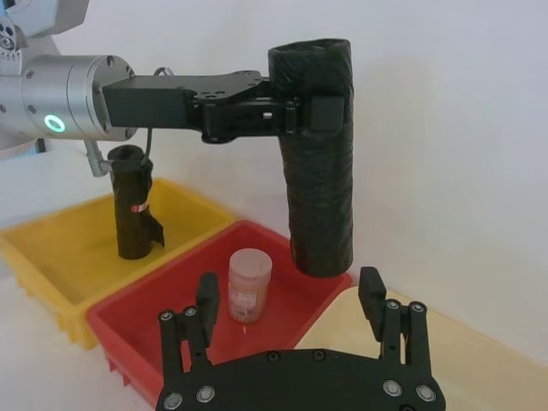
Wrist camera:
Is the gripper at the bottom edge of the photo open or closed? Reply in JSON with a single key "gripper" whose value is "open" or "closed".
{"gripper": "open"}

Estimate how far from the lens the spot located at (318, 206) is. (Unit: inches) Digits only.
8.7

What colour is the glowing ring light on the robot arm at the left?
The glowing ring light is green.

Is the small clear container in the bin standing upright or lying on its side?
Standing upright

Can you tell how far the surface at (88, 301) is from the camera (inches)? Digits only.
13.0

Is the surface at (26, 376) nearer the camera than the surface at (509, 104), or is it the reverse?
surface at (509, 104)

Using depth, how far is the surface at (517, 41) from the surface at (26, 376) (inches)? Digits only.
20.8

